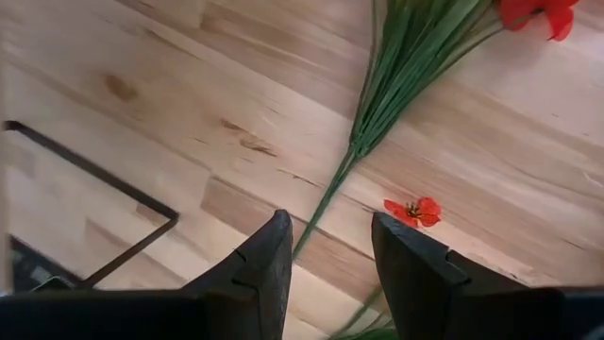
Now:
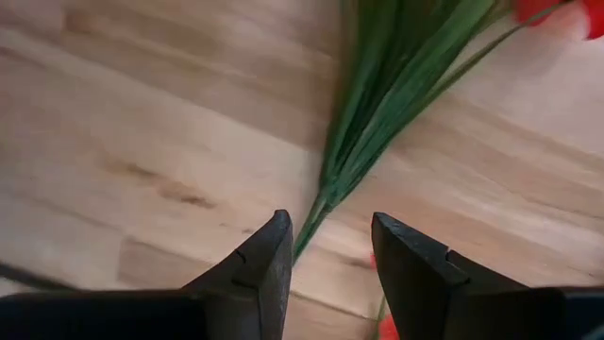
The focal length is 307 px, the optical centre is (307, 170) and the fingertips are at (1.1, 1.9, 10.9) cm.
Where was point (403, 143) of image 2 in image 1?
[415, 116]
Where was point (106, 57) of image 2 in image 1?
[221, 45]
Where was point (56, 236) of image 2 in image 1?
[167, 168]
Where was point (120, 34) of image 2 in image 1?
[232, 30]
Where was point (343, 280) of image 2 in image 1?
[366, 227]
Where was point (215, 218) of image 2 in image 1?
[275, 164]
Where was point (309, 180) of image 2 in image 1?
[343, 140]
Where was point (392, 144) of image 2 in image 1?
[404, 114]
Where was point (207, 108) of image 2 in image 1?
[279, 83]
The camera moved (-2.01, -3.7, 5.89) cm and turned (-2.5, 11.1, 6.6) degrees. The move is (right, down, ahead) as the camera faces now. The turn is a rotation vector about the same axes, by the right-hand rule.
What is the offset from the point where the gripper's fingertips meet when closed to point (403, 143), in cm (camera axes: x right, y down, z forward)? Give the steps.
Same point in image 1: (415, 116)
Lens distortion: small
Without the rotation = (415, 116) rotated by (2.5, -11.1, -6.6) degrees = (345, 97)
Disparity in x = 345 − 403 = -58 px
Pixels from centre = 345 − 307 = 38 px
Depth = (focal length × move right − pixels from centre × move ahead) ÷ disparity = (307 × (-2.01) − 38 × 5.89) ÷ (-58) = (-617.07 − 223.82) ÷ (-58) = -840.89 ÷ (-58) = 14.5 cm
Right of the camera = (x − centre x) × depth ÷ focal length = (403 − 307) × 14.5 ÷ 307 = 4.5 cm
Down from the camera = (y − centre y) × depth ÷ focal length = (143 − 170) × 14.5 ÷ 307 = -1.3 cm
From the fingertips = (right, down, depth) − fingertips = (4.5, -1.3, 14.5) − (1.1, 1.9, 10.9) = (3.4, -3.2, 3.6) cm
If I closed now, would that point be between the fingertips? no
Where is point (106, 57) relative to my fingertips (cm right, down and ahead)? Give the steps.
Same point in image 1: (221, 45)
Lens distortion: small, but the shift is too small to rely on once the turn is undone
Depth by eye ≈ 14.6 cm
Right of the camera ≈ -9.8 cm
Down from the camera ≈ -5.5 cm
From the fingertips = (right, down, depth) − fingertips = (-9.8, -5.5, 14.6) − (1.1, 1.9, 10.9) = (-10.9, -7.4, 3.7) cm
If I closed now, would that point be between the fingertips? no
